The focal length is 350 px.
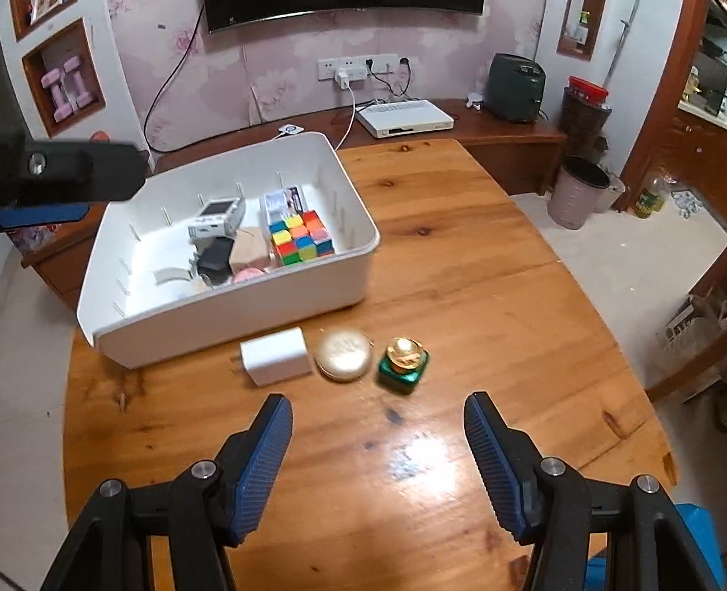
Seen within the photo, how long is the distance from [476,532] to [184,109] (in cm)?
147.2

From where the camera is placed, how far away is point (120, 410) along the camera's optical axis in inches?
11.08

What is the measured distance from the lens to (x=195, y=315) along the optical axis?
10.83 inches

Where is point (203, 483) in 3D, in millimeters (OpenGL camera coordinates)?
(-39, -45, -68)

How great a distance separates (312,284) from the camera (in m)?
0.300

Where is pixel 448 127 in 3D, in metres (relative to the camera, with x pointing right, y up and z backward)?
(0.312, 0.633, -1.160)

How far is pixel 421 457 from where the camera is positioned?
0.263 meters

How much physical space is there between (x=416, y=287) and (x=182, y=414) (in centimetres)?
27.6

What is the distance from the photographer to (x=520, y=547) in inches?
8.17

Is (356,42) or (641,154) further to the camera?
(641,154)

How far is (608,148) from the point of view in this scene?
1.390 m

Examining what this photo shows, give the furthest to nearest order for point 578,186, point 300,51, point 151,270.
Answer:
point 578,186
point 300,51
point 151,270

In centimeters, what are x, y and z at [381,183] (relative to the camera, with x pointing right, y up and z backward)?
(2.6, 16.4, -48.6)

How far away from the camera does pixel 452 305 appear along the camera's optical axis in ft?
1.167

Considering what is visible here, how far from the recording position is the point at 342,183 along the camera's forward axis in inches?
14.80

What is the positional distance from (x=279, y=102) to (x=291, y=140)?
992mm

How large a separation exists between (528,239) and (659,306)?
1306 millimetres

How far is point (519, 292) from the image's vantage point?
36.6 cm

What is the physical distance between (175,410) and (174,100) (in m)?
1.249

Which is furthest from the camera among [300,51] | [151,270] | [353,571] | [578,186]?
[578,186]

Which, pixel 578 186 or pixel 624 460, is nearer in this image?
pixel 624 460

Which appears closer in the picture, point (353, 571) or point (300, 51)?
point (353, 571)

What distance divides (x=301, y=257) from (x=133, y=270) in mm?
256
